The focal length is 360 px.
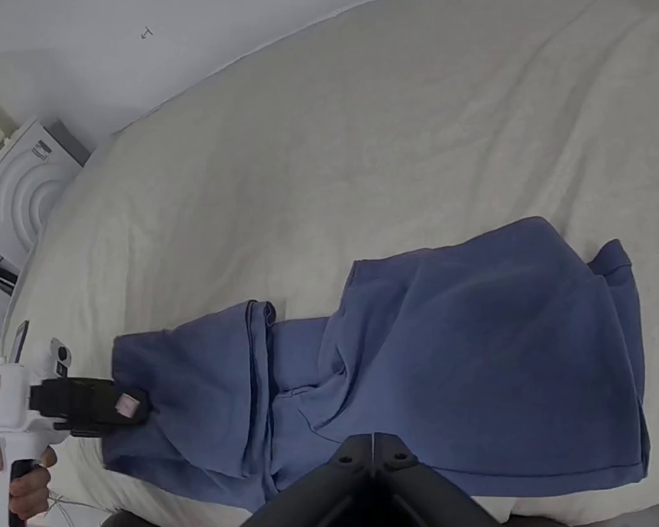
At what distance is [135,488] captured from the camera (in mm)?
332

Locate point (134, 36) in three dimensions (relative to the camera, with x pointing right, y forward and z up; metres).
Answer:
(-0.724, 1.015, 0.822)

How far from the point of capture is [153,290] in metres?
0.432

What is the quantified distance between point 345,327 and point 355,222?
0.119 m

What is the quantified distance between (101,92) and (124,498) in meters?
1.475

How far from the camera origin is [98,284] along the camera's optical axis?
52.9cm

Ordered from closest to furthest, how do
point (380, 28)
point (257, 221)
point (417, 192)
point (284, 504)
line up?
point (284, 504)
point (417, 192)
point (257, 221)
point (380, 28)

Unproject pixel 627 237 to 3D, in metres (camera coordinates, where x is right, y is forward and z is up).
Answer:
(0.223, 0.207, 0.024)

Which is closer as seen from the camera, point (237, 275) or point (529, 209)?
point (529, 209)

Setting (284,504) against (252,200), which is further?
(252,200)

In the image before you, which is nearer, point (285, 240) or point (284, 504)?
point (284, 504)

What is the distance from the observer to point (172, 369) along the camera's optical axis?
30.4cm

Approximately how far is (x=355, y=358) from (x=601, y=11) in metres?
0.662

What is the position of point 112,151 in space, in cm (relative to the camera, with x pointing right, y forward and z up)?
(-73.4, 104.1, 38.2)

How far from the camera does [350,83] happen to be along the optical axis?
0.512 metres

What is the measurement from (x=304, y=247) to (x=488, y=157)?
19.7 centimetres

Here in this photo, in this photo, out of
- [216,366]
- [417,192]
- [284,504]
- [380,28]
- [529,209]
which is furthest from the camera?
[380,28]

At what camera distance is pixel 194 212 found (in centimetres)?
48.9

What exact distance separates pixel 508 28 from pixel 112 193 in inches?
34.44

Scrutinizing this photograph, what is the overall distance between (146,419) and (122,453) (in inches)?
2.08

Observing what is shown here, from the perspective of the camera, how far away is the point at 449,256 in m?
0.249

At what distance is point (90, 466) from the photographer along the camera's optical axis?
1.214 ft

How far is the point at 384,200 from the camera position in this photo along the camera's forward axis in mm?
335
